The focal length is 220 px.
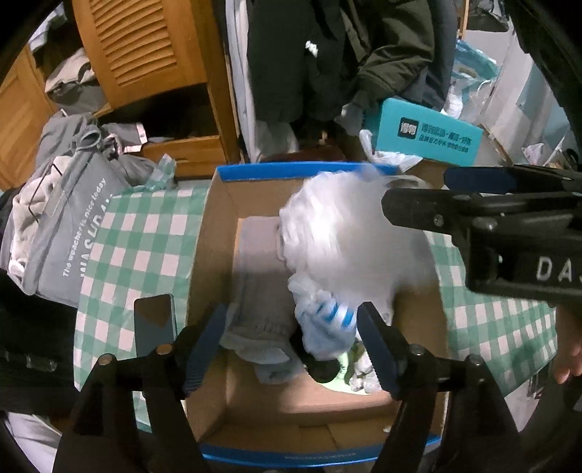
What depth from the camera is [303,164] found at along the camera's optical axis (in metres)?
0.241

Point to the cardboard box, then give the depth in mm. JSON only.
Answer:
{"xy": [203, 254], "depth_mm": 213}

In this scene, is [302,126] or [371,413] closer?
[371,413]

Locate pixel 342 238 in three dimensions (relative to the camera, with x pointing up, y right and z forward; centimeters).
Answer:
(0.5, 4.5, 18.3)

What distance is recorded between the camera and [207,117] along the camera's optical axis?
2.296ft

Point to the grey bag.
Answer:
[78, 233]

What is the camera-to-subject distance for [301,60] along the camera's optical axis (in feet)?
1.207

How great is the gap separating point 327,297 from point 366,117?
0.515 metres

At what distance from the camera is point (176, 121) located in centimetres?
73.8

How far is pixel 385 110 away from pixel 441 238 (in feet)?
0.998

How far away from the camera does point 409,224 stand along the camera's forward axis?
0.089m

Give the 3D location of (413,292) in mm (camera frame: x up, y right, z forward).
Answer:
(-52, 136, 214)

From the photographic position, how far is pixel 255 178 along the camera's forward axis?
0.852 ft

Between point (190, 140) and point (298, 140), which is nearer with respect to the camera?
point (190, 140)

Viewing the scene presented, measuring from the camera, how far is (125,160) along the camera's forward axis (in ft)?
2.003

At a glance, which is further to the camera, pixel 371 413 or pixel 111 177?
pixel 111 177

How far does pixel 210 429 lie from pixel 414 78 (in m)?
0.695

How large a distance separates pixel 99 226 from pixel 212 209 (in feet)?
1.042

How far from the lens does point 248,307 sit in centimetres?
21.9
